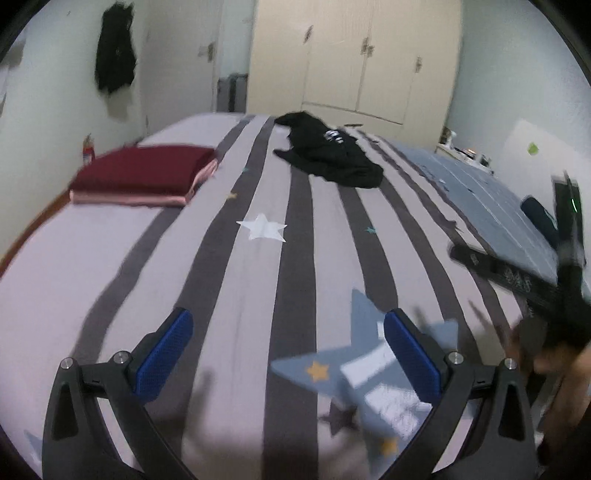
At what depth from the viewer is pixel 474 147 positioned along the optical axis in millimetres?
1286

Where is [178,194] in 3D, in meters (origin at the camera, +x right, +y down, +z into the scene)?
(-0.166, -0.071, 0.308)

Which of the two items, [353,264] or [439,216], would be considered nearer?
[353,264]

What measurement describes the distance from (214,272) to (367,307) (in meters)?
0.16

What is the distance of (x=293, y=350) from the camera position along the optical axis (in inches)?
6.81

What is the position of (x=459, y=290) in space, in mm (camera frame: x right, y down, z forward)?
(230, 65, 242)

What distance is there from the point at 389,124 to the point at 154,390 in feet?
5.87

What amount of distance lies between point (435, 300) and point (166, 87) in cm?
243.2

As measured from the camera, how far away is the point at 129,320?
16.6 centimetres

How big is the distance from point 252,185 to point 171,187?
0.14 m

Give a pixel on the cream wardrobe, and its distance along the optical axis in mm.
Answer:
(355, 55), 1086 mm

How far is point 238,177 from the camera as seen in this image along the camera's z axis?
0.40 metres

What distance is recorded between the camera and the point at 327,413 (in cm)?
13.3

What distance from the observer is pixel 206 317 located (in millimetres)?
186

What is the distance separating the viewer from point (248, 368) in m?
0.16

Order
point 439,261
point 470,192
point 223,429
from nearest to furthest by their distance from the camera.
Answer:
point 223,429
point 439,261
point 470,192

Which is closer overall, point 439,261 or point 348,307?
point 348,307

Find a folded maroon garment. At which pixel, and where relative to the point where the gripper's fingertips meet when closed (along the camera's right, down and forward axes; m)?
(142, 174), offset (-0.241, -0.147, 0.177)

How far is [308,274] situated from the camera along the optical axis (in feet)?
0.79
